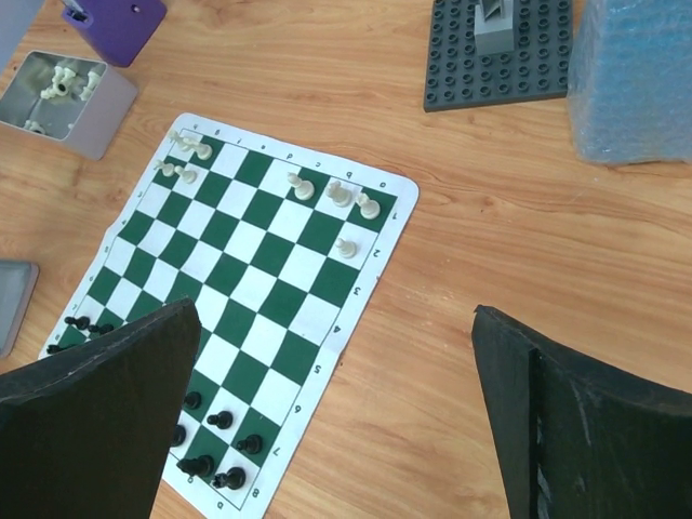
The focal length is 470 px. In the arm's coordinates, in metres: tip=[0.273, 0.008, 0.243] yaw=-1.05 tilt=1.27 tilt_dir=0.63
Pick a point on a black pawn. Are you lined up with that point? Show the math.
Black pawn: pixel (221, 418)
Spot straight below the gripper: (444, 385)
Gap right in the image ≈ -0.194 m
Gap up in the image ≈ -0.023 m
Image right, in the arm's axes = (cos(yaw), sin(yaw)) = (cos(-1.05), sin(-1.05)) = (0.498, -0.867)
Image up, in the arm's axes = (-sin(yaw), cos(yaw)) = (0.867, 0.498)
Move = gap right · image right + gap up · image up = -0.194 · (0.498, -0.867) + (-0.023) · (0.867, 0.498) = (-0.117, 0.157) m
Target = tip + move = (0.273, 0.008) + (-0.117, 0.157) = (0.156, 0.165) m
Distance to move = √((-0.117)² + 0.157²) = 0.196 m
Lined up (within 0.02 m)? 0.196 ≥ 0.02, so no
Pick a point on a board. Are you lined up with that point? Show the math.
Board: pixel (214, 240)
Spot straight below the gripper: (444, 385)
Gap right in the image ≈ -0.225 m
Gap up in the image ≈ 0.152 m
Image right, in the arm's axes = (cos(yaw), sin(yaw)) = (cos(-1.05), sin(-1.05)) = (0.498, -0.867)
Image up, in the arm's axes = (-sin(yaw), cos(yaw)) = (0.867, 0.498)
Move = gap right · image right + gap up · image up = -0.225 · (0.498, -0.867) + 0.152 · (0.867, 0.498) = (0.020, 0.271) m
Target = tip + move = (0.273, 0.008) + (0.020, 0.271) = (0.293, 0.279) m
Distance to move = √(0.020² + 0.271²) = 0.272 m
Lined up (within 0.02 m)? 0.272 ≥ 0.02, so no
